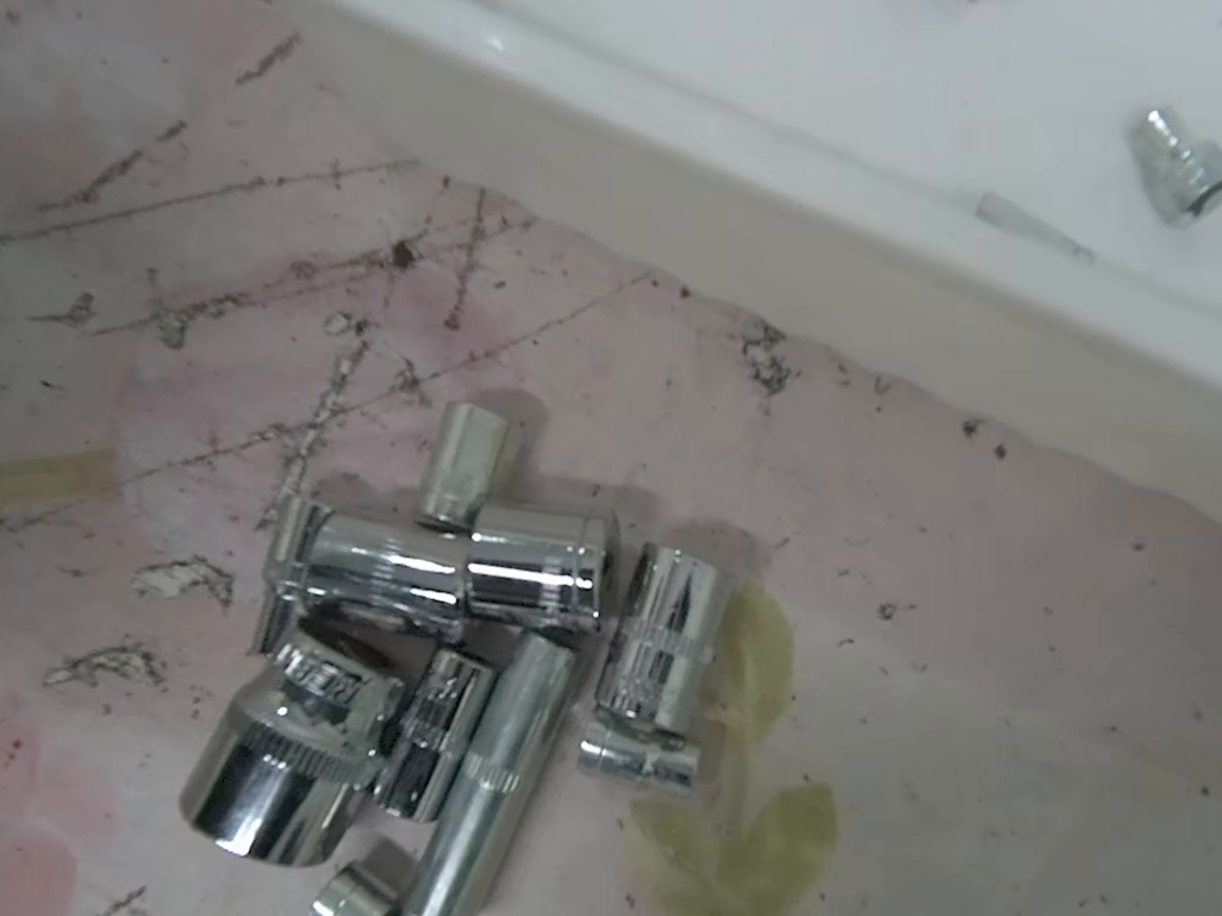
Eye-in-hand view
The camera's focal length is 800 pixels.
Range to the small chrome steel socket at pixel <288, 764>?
about 12.0 centimeters
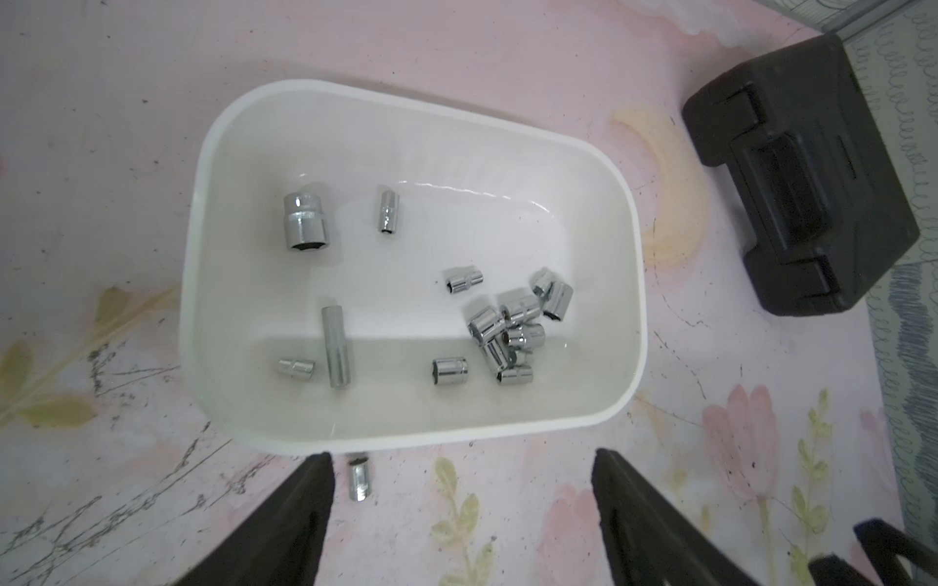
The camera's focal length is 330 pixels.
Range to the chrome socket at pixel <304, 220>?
about 19.3 centimeters
